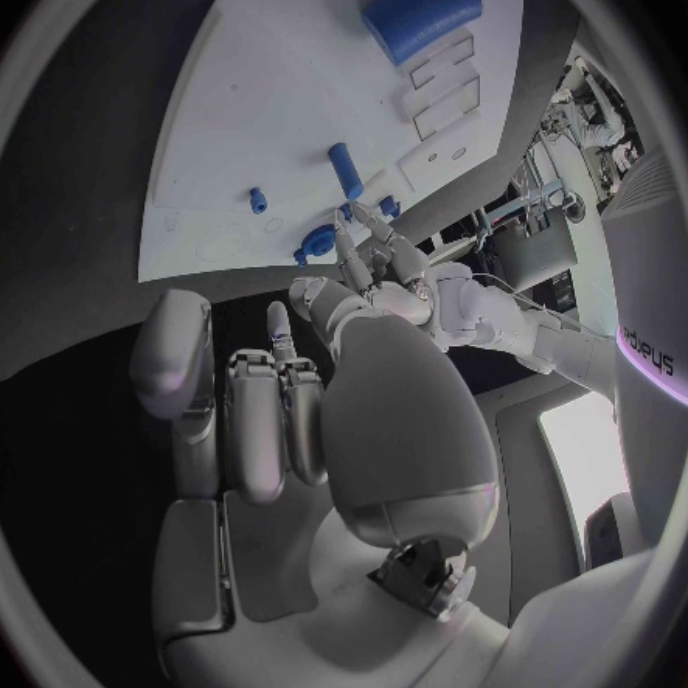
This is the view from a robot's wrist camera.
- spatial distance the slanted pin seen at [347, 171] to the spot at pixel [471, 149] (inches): 9.1
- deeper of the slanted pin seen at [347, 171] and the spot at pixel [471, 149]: spot at pixel [471, 149]
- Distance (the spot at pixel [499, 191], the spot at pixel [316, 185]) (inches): 24.3
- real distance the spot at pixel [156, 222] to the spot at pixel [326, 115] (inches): 5.9
